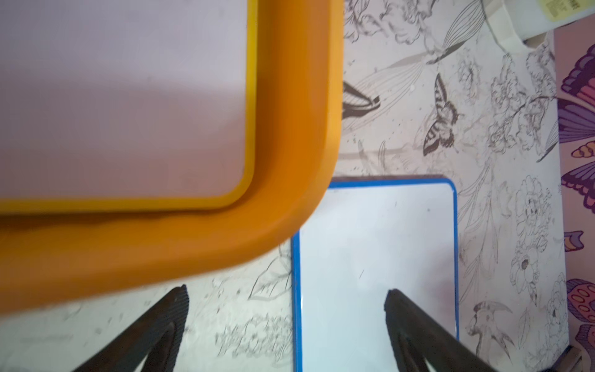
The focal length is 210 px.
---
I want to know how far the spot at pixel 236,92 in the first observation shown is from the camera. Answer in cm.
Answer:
14.3
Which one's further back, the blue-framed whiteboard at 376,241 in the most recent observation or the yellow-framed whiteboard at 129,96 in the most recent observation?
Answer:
blue-framed whiteboard
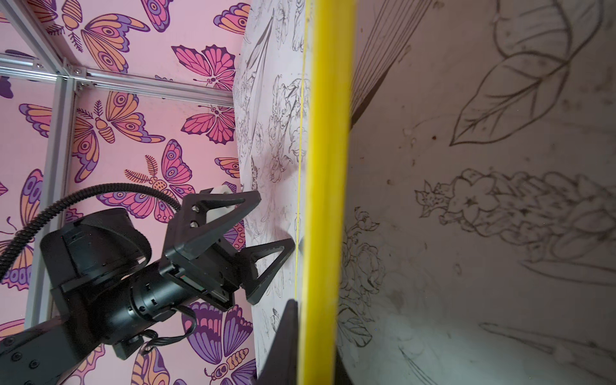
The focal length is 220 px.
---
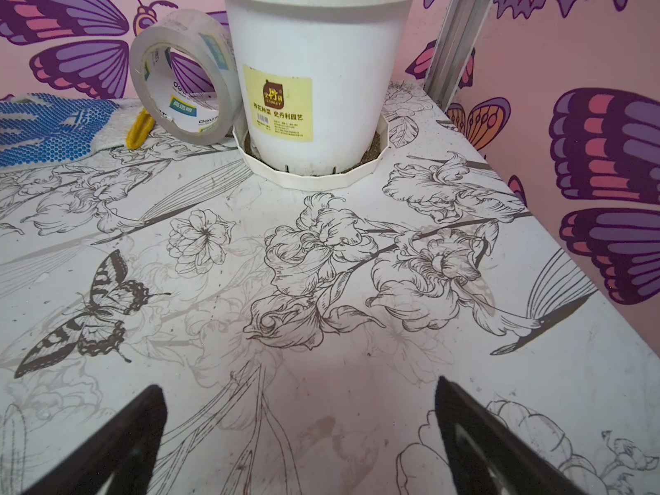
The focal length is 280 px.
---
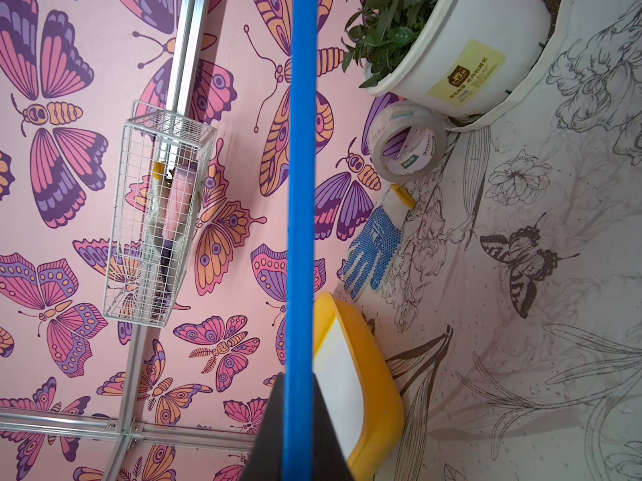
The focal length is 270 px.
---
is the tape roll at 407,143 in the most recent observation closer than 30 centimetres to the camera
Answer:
no
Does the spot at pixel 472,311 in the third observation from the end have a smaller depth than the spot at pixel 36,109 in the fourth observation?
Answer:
yes
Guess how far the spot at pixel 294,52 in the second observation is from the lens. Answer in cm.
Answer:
25.8
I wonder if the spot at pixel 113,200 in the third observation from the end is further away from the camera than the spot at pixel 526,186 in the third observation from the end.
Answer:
yes
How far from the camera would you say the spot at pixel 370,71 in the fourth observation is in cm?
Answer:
36.0
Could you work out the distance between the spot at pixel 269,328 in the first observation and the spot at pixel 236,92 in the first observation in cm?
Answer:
15.9
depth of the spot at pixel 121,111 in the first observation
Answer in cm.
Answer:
11.6
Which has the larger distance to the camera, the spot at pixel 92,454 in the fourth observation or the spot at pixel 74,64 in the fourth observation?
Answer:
spot at pixel 92,454 in the fourth observation
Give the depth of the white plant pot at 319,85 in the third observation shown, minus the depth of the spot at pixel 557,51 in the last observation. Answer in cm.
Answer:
-10.1
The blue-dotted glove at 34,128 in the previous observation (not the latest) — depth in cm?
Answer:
27.8
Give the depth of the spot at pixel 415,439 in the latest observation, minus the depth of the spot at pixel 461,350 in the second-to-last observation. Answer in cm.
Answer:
15.0
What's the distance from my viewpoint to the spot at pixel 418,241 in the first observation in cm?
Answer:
22.2
